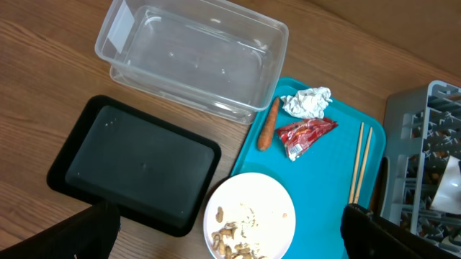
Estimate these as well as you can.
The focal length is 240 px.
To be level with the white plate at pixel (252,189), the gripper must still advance 306 millimetres.
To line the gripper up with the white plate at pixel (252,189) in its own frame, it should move 43 millimetres right and 248 millimetres down.
